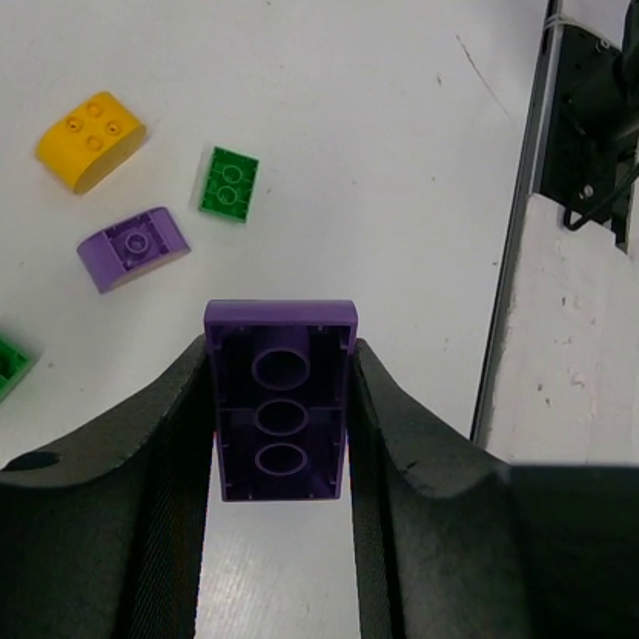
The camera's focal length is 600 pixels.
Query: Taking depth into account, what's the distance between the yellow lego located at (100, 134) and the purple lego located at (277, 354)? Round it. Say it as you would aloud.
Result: eleven inches
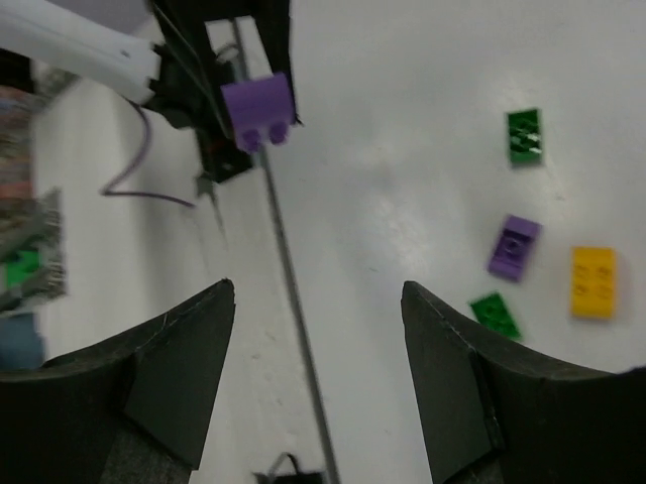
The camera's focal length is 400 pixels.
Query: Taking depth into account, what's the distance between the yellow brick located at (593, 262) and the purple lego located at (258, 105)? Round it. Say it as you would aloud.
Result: twelve inches
